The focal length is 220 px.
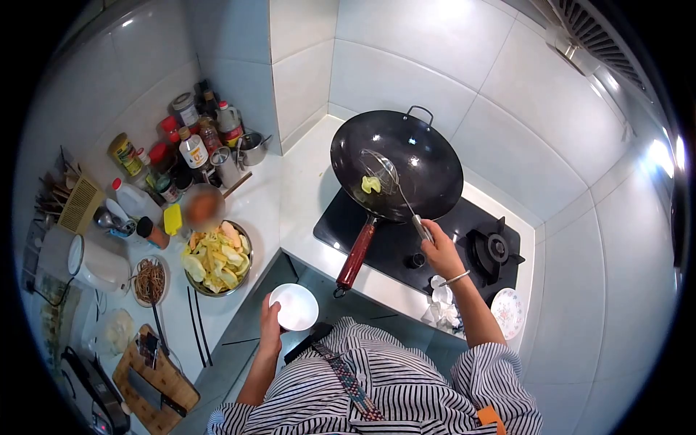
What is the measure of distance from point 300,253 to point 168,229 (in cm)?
44.1

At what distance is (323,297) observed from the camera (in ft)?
4.302

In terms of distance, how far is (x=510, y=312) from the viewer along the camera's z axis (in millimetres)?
587

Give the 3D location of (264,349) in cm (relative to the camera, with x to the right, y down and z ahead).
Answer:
(-17.1, 26.7, 36.7)

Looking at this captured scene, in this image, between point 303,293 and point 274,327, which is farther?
point 303,293

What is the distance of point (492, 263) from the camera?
64.5cm

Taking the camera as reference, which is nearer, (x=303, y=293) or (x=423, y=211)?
(x=303, y=293)

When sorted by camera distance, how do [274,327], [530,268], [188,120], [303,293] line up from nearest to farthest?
[274,327] → [303,293] → [188,120] → [530,268]

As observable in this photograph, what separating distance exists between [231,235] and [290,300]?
0.225 metres

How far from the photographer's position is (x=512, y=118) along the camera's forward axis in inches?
20.90

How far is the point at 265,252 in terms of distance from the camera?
61.3 cm

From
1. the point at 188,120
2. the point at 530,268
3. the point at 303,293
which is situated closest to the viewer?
the point at 303,293

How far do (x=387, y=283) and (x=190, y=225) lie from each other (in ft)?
2.108

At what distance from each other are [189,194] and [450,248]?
2.537ft

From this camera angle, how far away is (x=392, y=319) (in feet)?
4.128

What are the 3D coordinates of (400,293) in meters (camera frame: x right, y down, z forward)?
(0.146, 0.219, 0.603)

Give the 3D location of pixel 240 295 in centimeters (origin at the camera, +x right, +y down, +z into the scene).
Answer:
(-30.7, 22.0, 54.4)

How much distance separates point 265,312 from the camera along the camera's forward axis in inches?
16.90

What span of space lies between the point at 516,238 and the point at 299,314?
0.876 m

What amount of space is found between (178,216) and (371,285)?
0.623 meters

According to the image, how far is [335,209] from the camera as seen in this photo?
0.688 meters

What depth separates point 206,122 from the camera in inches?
21.50
